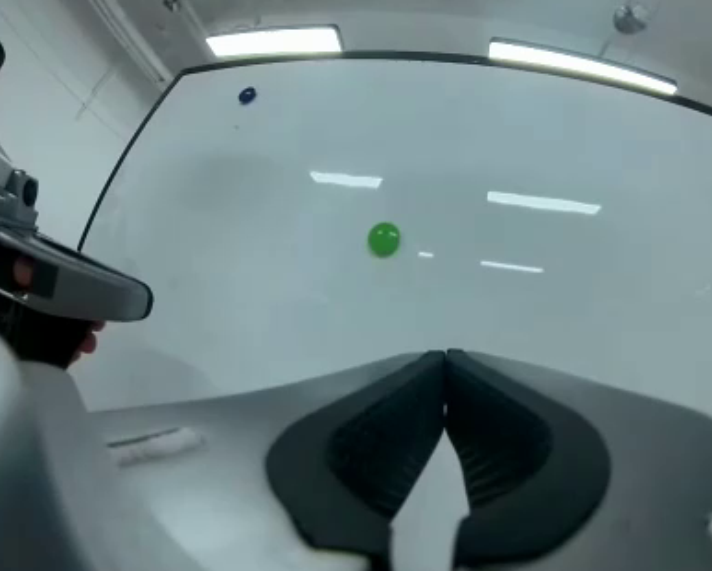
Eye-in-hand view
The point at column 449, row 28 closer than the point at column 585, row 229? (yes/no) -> No.
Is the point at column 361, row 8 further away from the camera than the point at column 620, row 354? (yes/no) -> Yes.
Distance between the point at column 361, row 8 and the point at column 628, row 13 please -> 217.0 centimetres.
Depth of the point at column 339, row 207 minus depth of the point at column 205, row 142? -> -9.1 centimetres.
